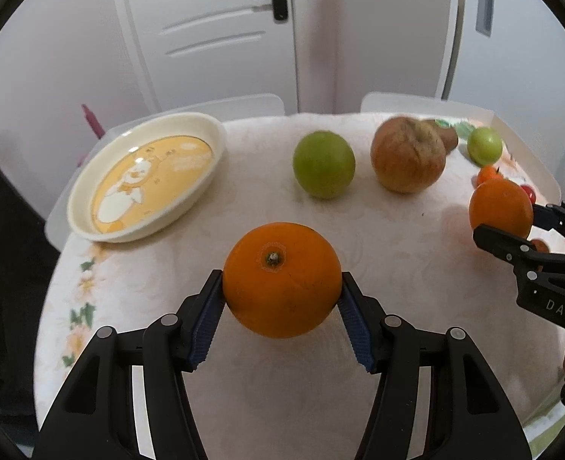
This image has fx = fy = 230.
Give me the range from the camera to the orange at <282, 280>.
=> Around 87 mm
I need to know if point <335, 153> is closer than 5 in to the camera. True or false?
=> False
